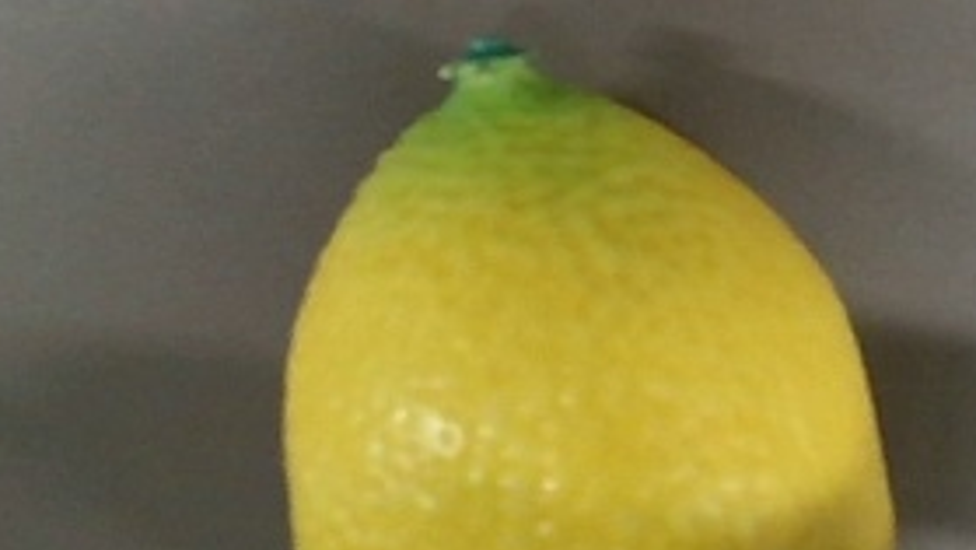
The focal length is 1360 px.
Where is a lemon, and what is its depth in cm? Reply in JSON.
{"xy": [582, 457], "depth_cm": 11.7}
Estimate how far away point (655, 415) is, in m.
0.118
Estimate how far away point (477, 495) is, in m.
0.117
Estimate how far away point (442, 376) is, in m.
0.119
